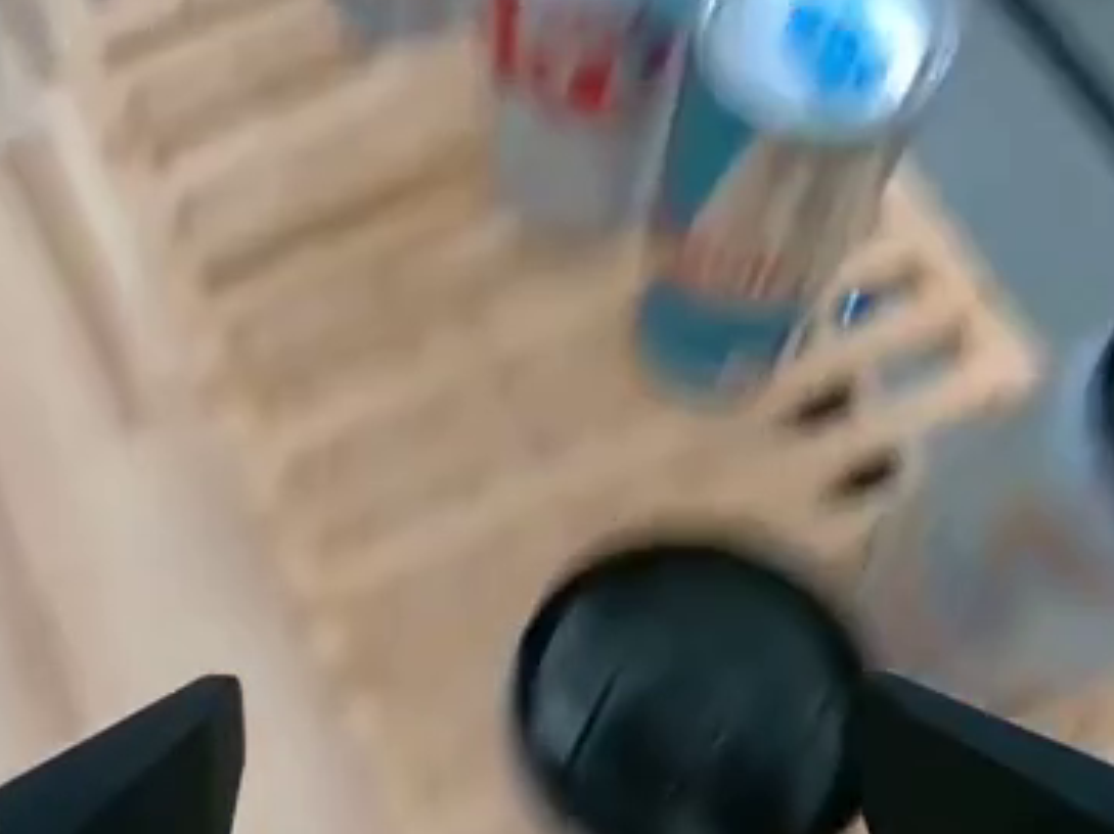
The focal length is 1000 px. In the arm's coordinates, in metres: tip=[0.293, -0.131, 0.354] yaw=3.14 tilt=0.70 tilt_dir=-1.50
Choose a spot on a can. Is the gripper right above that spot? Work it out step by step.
Can: at (820, 56)
Spot straight below the gripper: (551, 754)
Offset right in the image ≈ 0.060 m
Offset up in the image ≈ 0.143 m
Image right, in the arm's axes = (cos(yaw), sin(yaw)) = (cos(3.14), sin(3.14)) = (-1.000, 0.002)
Image up, in the arm's axes = (-sin(yaw), cos(yaw)) = (-0.002, -1.000)
Move = offset right × image right + offset up × image up = 0.060 × (-1.000, 0.002) + 0.143 × (-0.002, -1.000) = (-0.060, -0.143) m
Target = tip + move = (0.293, -0.131) + (-0.060, -0.143) = (0.233, -0.274) m
Length of the move = √((-0.060)² + (-0.143)²) = 0.155 m
Lined up (within 0.02 m)? 0.155 ≥ 0.02, so no
